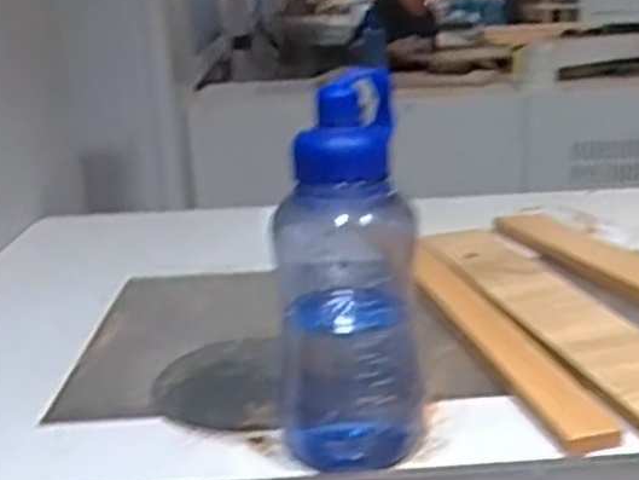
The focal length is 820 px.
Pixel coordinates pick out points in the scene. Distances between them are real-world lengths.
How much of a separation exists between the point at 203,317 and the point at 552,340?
361 mm

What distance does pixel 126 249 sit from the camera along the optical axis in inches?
44.41

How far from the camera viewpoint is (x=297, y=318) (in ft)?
1.97

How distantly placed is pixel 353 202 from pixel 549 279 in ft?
1.27

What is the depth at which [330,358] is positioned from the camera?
565 millimetres

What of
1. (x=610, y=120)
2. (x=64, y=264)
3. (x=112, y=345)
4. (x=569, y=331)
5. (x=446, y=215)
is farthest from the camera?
(x=610, y=120)

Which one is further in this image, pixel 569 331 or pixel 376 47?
pixel 376 47

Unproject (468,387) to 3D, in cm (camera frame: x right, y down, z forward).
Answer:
(12.9, 12.8, 70.4)

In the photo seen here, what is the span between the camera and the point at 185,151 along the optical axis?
7.610 feet

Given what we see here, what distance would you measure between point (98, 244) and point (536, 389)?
67.0 centimetres

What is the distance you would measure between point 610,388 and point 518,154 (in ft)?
6.17

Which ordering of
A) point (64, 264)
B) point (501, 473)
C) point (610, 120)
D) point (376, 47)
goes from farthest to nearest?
point (376, 47), point (610, 120), point (64, 264), point (501, 473)

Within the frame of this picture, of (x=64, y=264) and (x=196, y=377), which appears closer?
(x=196, y=377)

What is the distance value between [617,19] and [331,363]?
2.43 m

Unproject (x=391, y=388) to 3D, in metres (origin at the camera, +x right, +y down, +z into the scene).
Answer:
(0.050, 0.103, 0.569)

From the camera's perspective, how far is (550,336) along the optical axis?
0.73 meters

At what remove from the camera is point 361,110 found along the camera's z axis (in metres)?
0.55

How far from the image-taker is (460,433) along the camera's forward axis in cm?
62.3

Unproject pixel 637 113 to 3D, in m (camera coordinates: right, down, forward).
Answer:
(1.001, -0.400, 2.526)

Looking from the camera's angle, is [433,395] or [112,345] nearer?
[433,395]

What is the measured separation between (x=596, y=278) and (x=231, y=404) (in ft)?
1.38

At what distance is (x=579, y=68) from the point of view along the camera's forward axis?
8.473ft

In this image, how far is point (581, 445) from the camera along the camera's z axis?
23.01 inches
